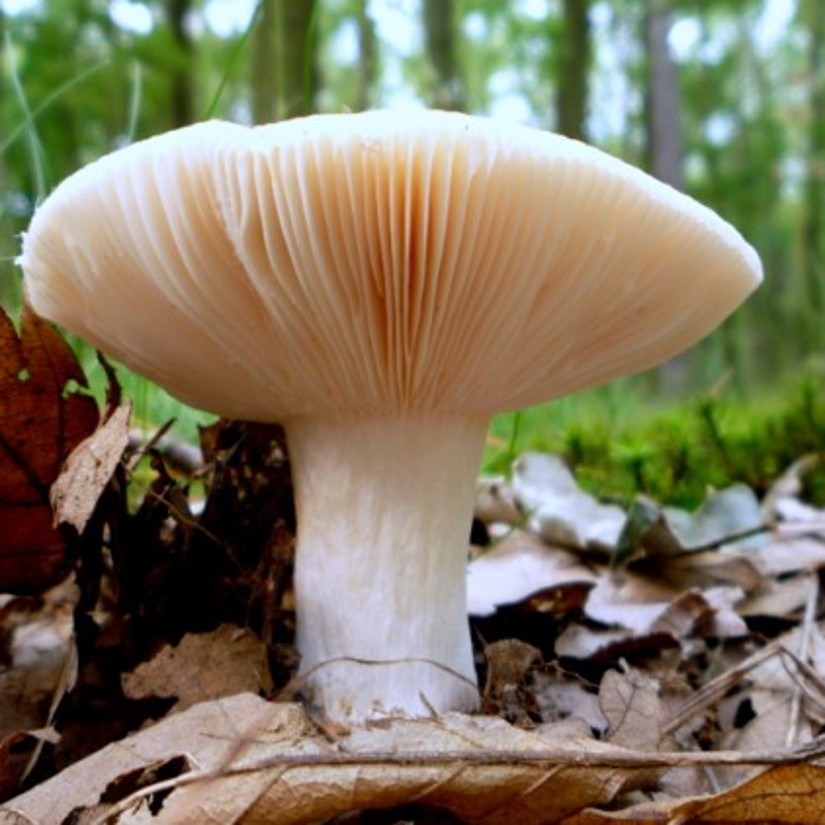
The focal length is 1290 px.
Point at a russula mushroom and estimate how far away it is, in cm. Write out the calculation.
Location: (378, 335)
Endpoints: (26, 276), (694, 341)
Size in the image = sqrt((694 - 26)^2 + (341 - 276)^2) = 671 px
True size ≈ 8.7 cm
Depth = focal length * true size / size in the image = 1290 * 8.7 / 671 = 16.7 cm
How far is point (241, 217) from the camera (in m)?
0.150
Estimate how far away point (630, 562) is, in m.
0.236
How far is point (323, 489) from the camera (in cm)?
18.0
